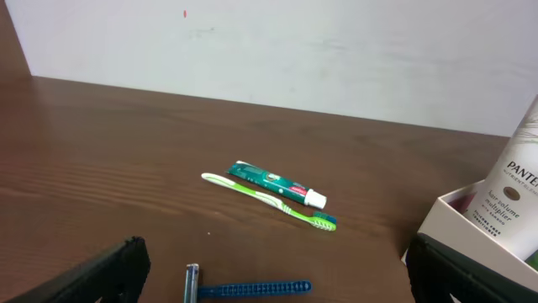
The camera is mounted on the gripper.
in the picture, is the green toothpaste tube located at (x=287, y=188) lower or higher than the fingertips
In the picture, the green toothpaste tube located at (x=287, y=188) appears higher than the fingertips.
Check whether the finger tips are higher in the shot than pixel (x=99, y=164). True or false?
False.
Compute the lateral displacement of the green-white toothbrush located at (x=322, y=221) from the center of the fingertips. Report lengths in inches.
It comes to 2.4 inches right.
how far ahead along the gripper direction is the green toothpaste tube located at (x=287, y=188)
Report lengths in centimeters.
The green toothpaste tube located at (x=287, y=188) is 22.6 centimeters ahead.
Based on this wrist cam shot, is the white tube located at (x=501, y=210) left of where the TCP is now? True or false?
false
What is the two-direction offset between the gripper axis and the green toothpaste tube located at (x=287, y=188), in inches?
In the end effector's frame, pointing the fingers straight at the green toothpaste tube located at (x=287, y=188) calls for a shift of 0.8 inches right and 4.9 inches down.
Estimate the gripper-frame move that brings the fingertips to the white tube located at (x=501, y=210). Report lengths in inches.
The hand-frame displacement from the fingertips to the white tube located at (x=501, y=210) is 7.2 inches right, 2.5 inches down and 4.0 inches forward.
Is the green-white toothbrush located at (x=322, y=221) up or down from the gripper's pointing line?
For pointing at the green-white toothbrush located at (x=322, y=221), the required vertical shift in the end effector's frame is down.
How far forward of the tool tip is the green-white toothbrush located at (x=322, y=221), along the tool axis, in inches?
7.2 inches ahead.
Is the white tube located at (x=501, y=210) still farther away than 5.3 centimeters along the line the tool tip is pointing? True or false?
true
